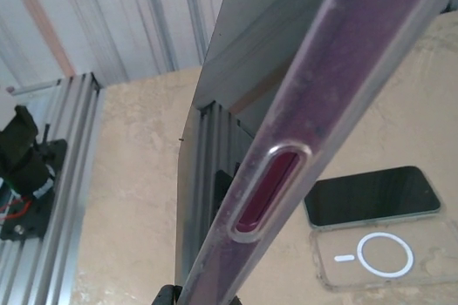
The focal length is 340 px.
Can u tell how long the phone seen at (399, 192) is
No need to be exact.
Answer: 0.15 m
